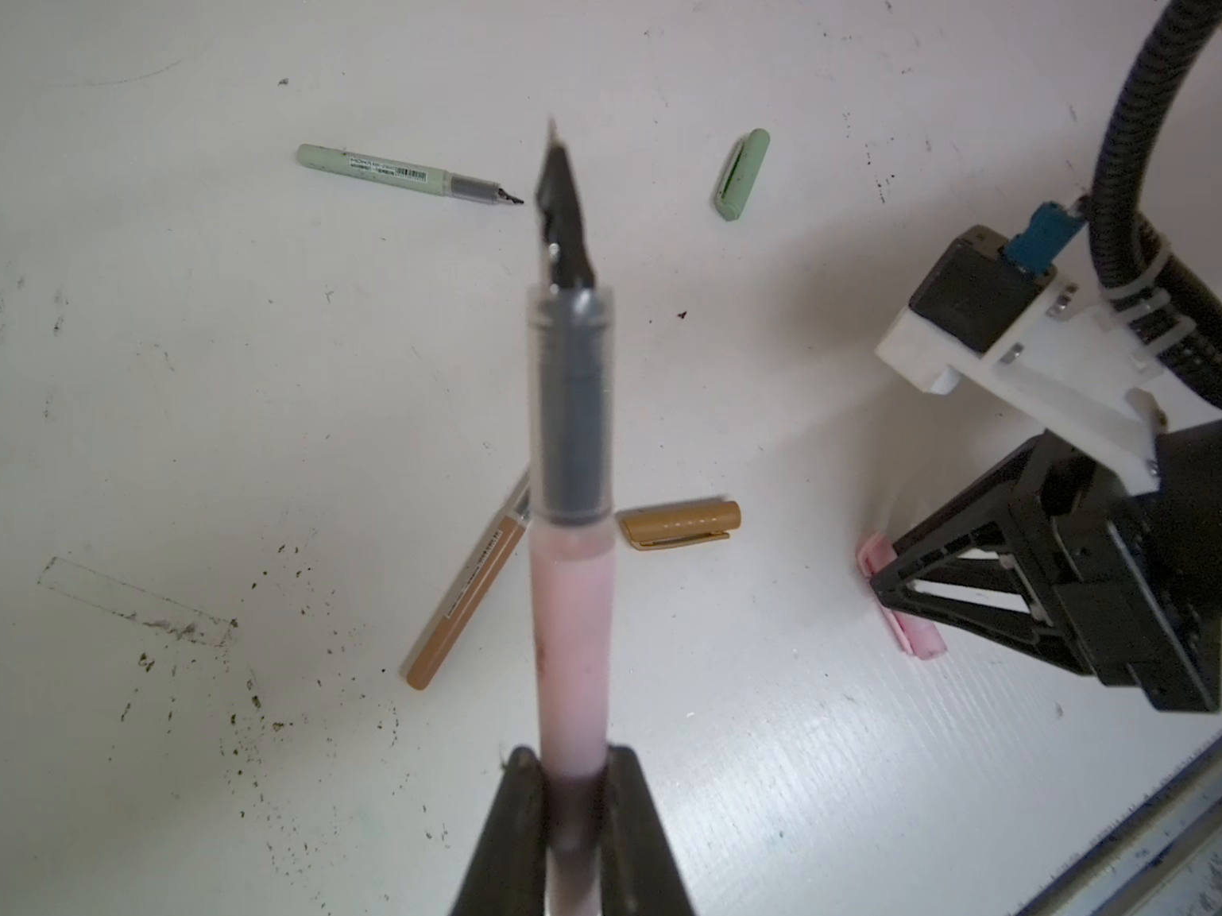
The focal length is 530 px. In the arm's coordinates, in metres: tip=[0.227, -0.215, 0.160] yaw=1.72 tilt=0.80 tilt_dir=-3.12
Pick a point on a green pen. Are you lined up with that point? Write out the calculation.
Green pen: at (381, 170)
Where the gripper would land if lowered straight down: (574, 775)
Gap right in the picture ≈ -0.088 m
Gap up in the picture ≈ 0.255 m
Picture right, in the arm's axes = (cos(yaw), sin(yaw)) = (cos(1.72), sin(1.72)) = (-0.149, 0.989)
Picture up, in the arm's axes = (-sin(yaw), cos(yaw)) = (-0.989, -0.149)
Move = gap right × picture right + gap up × picture up = -0.088 × (-0.149, 0.989) + 0.255 × (-0.989, -0.149) = (-0.239, -0.125) m
New position = tip + move = (0.227, -0.215) + (-0.239, -0.125) = (-0.012, -0.340) m
Distance to move = √((-0.239)² + (-0.125)²) = 0.270 m
Lined up (within 0.02 m)? 0.270 ≥ 0.02, so no
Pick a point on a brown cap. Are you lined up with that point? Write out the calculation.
Brown cap: at (683, 524)
Where the gripper would land if lowered straight down: (574, 775)
Gap right in the picture ≈ 0.068 m
Gap up in the picture ≈ 0.077 m
Picture right, in the arm's axes = (cos(yaw), sin(yaw)) = (cos(1.72), sin(1.72)) = (-0.149, 0.989)
Picture up, in the arm's axes = (-sin(yaw), cos(yaw)) = (-0.989, -0.149)
Move = gap right × picture right + gap up × picture up = 0.068 × (-0.149, 0.989) + 0.077 × (-0.989, -0.149) = (-0.086, 0.056) m
New position = tip + move = (0.227, -0.215) + (-0.086, 0.056) = (0.141, -0.159) m
Distance to move = √((-0.086)² + 0.056²) = 0.103 m
Lined up (within 0.02 m)? 0.103 ≥ 0.02, so no
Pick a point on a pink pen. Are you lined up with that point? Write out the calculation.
Pink pen: at (572, 534)
Where the gripper would land if lowered straight down: (574, 775)
Gap right in the picture ≈ -0.005 m
Gap up in the picture ≈ 0.033 m
Picture right, in the arm's axes = (cos(yaw), sin(yaw)) = (cos(1.72), sin(1.72)) = (-0.149, 0.989)
Picture up, in the arm's axes = (-sin(yaw), cos(yaw)) = (-0.989, -0.149)
Move = gap right × picture right + gap up × picture up = -0.005 × (-0.149, 0.989) + 0.033 × (-0.989, -0.149) = (-0.032, -0.010) m
New position = tip + move = (0.227, -0.215) + (-0.032, -0.010) = (0.195, -0.225) m
Distance to move = √((-0.032)² + (-0.010)²) = 0.034 m
Lined up (within 0.02 m)? 0.034 ≥ 0.02, so no
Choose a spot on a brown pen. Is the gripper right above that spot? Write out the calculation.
Brown pen: at (493, 550)
Where the gripper would land if lowered straight down: (574, 775)
Gap right in the picture ≈ -0.020 m
Gap up in the picture ≈ 0.065 m
Picture right, in the arm's axes = (cos(yaw), sin(yaw)) = (cos(1.72), sin(1.72)) = (-0.149, 0.989)
Picture up, in the arm's axes = (-sin(yaw), cos(yaw)) = (-0.989, -0.149)
Move = gap right × picture right + gap up × picture up = -0.020 × (-0.149, 0.989) + 0.065 × (-0.989, -0.149) = (-0.061, -0.029) m
New position = tip + move = (0.227, -0.215) + (-0.061, -0.029) = (0.166, -0.244) m
Distance to move = √((-0.061)² + (-0.029)²) = 0.068 m
Lined up (within 0.02 m)? 0.068 ≥ 0.02, so no
